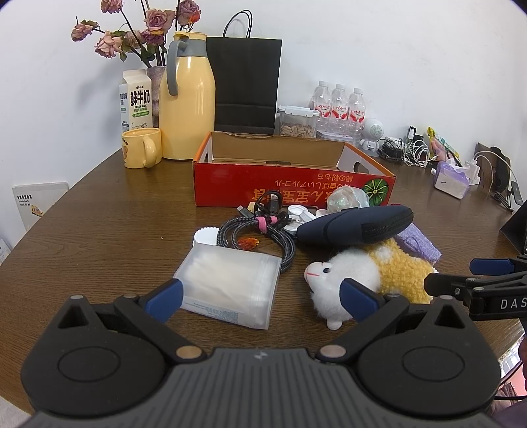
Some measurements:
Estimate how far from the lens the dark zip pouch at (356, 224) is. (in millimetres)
About 208 mm.
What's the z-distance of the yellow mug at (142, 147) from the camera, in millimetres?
Roughly 472 mm.
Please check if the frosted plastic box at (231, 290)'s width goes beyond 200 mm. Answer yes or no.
no
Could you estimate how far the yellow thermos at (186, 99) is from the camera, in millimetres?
484 mm from the camera.
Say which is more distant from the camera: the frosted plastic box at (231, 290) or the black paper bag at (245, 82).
the black paper bag
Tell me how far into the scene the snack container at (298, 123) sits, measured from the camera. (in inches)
That's 26.0 in.
